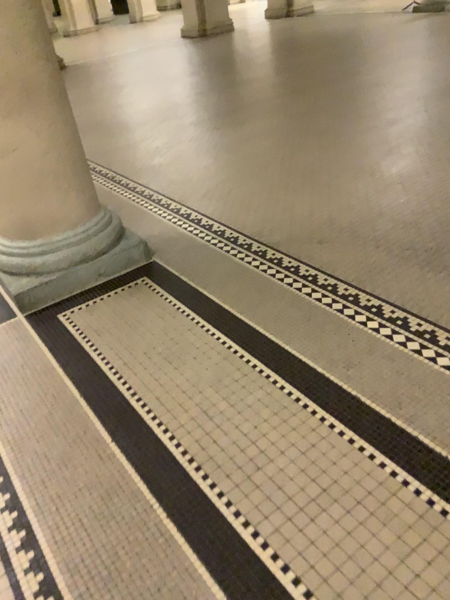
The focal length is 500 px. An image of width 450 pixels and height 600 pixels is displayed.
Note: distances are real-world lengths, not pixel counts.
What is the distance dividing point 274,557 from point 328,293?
49.2 inches

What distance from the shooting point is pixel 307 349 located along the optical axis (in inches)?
76.4

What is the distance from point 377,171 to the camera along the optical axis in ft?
11.1

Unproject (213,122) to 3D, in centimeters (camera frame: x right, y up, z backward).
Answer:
(-11, 173, -499)

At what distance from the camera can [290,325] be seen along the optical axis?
2080mm

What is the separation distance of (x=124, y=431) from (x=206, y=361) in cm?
43

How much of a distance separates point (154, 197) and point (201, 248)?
946 millimetres

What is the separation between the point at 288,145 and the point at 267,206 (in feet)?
3.94

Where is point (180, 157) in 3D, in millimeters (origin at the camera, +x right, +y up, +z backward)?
(-369, 1158, -4207)

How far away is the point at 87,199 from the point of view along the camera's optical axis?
2.55 metres

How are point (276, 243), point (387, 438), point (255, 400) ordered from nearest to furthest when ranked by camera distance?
point (387, 438) → point (255, 400) → point (276, 243)

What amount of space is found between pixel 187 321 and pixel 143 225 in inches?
45.6

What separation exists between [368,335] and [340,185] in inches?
62.2

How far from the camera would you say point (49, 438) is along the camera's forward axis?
5.64 ft

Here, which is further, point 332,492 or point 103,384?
point 103,384

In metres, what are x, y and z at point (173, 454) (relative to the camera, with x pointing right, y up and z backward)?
(-0.16, -0.51, -1.58)

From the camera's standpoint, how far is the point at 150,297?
241cm

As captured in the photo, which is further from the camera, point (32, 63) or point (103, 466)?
point (32, 63)

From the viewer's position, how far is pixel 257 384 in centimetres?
181

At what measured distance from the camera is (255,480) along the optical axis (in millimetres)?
1463

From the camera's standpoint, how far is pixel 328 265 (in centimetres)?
246

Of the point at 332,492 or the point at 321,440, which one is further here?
the point at 321,440

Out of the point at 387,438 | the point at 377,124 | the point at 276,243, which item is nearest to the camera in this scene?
the point at 387,438
